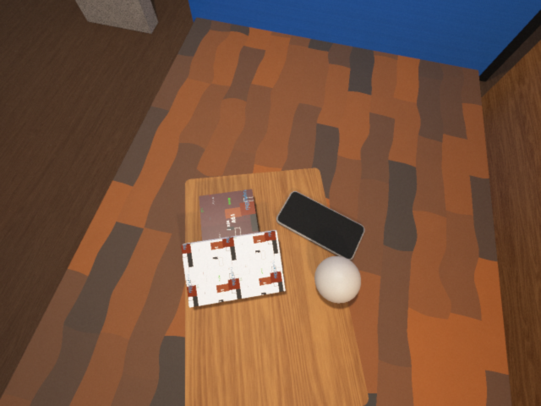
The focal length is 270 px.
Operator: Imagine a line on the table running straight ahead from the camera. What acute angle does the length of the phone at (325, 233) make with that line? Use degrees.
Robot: about 65°
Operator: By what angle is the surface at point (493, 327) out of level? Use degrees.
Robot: about 0°
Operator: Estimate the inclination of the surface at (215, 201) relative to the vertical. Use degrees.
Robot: about 90°
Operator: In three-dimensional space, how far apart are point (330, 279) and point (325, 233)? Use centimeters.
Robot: about 10 centimeters
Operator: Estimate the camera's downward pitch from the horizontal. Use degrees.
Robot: about 68°
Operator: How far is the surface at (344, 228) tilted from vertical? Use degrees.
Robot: about 90°
